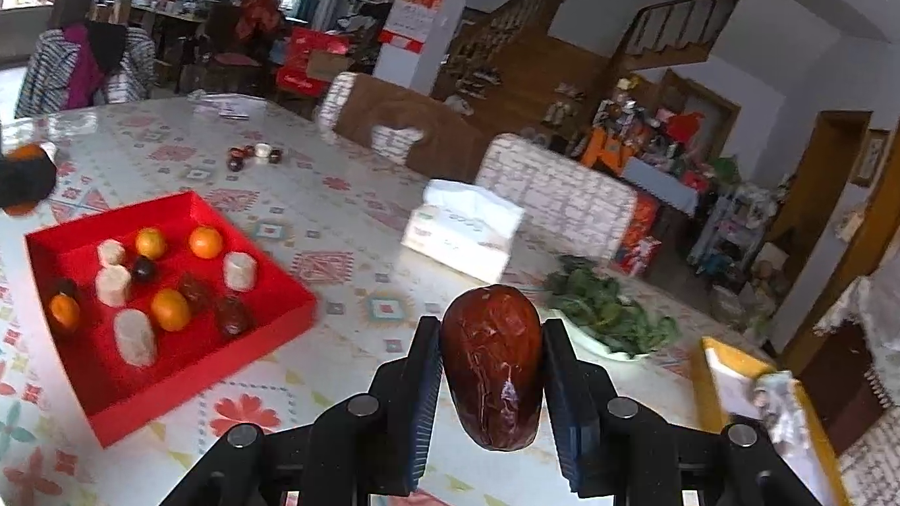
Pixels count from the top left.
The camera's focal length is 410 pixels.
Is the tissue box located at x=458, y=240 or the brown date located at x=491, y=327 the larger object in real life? The tissue box.
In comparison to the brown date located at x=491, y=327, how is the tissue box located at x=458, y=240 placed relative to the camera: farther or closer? Farther.
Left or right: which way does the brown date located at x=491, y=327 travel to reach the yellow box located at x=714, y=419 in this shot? Right.
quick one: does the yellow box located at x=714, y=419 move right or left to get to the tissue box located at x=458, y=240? Left.
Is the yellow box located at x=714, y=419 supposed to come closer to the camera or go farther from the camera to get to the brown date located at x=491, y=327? Closer.
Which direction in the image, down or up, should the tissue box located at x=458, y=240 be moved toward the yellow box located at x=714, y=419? Down.
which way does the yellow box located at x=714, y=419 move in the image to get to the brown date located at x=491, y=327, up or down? Up.
